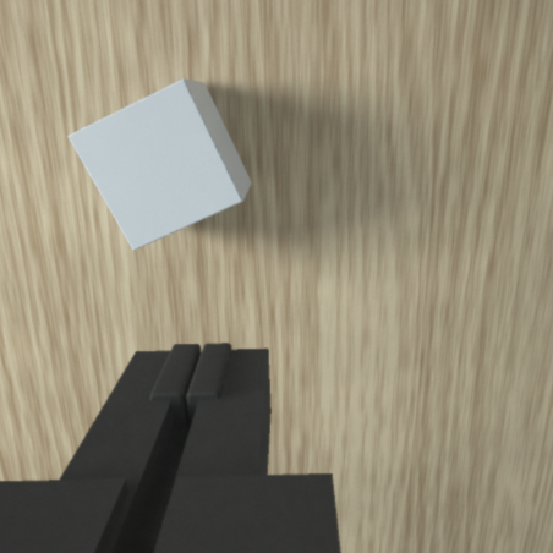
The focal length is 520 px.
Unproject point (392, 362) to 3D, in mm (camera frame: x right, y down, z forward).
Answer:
(61, 45, 272)

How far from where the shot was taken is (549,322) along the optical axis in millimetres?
262

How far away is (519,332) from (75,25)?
252mm

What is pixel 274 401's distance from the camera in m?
0.281

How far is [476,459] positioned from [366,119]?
0.196 m

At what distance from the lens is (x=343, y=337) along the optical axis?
268mm

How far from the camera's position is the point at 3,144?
9.50 inches

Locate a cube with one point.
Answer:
[163,162]

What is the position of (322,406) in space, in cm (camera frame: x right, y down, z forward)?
(2.5, 7.0, 28.1)

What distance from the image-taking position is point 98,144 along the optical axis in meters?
0.194

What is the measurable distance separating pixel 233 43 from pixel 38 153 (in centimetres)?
10.1

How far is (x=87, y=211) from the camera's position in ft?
0.820

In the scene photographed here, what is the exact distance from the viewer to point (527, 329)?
264 mm

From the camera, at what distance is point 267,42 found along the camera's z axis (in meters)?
0.224
